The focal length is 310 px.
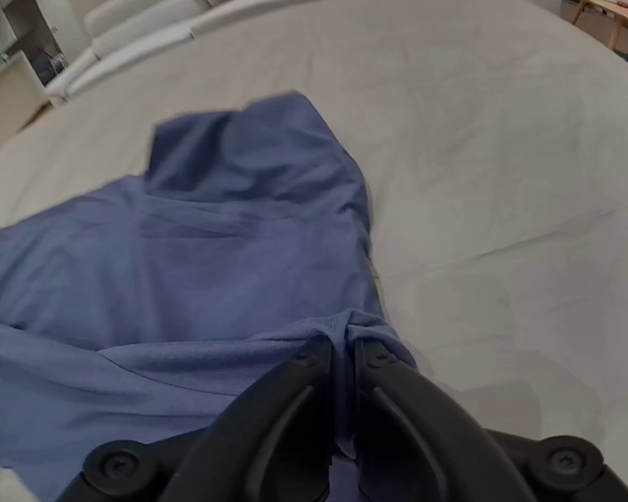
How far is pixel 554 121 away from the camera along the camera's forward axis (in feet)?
0.682

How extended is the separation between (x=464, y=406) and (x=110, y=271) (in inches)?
9.17

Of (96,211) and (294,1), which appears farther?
(294,1)

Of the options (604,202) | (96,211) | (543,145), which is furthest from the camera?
(96,211)

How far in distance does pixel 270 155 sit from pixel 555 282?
22.1cm

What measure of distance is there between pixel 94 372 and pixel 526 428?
23.8cm

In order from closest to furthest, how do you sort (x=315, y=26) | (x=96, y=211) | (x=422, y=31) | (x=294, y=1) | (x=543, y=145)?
(x=543, y=145), (x=96, y=211), (x=422, y=31), (x=315, y=26), (x=294, y=1)

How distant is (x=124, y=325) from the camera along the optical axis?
0.164 metres

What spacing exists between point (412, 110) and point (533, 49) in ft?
0.817

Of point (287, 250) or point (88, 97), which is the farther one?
point (88, 97)

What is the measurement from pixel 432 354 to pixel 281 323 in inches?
3.16

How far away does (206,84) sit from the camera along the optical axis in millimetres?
406

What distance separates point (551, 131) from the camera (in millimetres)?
204

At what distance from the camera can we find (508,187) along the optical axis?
18.9 cm

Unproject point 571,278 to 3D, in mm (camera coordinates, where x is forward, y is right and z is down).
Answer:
(145, 157, 23)

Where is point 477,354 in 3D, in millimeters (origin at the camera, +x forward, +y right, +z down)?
(144, 86, 58)

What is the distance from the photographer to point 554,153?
191mm

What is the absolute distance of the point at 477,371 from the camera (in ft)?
0.457

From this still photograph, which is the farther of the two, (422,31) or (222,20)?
(222,20)

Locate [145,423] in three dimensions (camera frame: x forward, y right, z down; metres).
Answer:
(0.132, -0.089, 0.093)

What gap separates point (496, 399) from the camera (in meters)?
0.129

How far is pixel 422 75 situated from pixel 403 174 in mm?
161

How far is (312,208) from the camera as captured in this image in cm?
18.3
